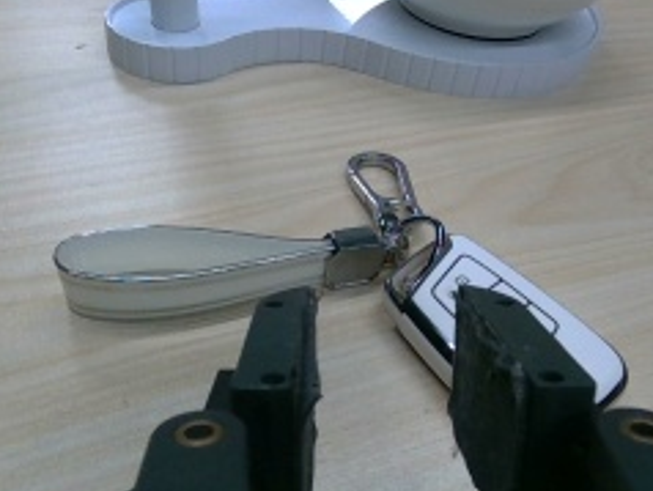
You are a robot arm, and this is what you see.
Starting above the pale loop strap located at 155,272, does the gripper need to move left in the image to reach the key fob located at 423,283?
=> no
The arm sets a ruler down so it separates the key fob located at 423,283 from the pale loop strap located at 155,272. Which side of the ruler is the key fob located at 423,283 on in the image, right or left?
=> right
